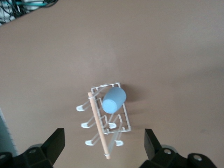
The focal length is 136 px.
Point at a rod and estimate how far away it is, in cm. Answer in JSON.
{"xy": [98, 123], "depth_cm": 45.9}
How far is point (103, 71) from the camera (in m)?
0.595
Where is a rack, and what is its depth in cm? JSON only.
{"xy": [125, 121], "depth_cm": 62.0}
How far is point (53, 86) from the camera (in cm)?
67.4
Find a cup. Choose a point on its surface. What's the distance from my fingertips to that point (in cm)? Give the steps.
Where the fingertips would meet: at (104, 136), depth ≈ 16.4 cm
Cup: at (114, 99), depth ≈ 45.0 cm
Forward = object depth - fingertip depth = 45.0 - 16.4 = 28.6 cm
Right of the fingertips ≈ 1.4 cm
Down from the fingertips ≈ -1.6 cm
Distance = sqrt(forward^2 + right^2 + down^2) = sqrt(28.6^2 + 1.4^2 + (-1.6)^2) = 28.7 cm
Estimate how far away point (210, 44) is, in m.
0.480
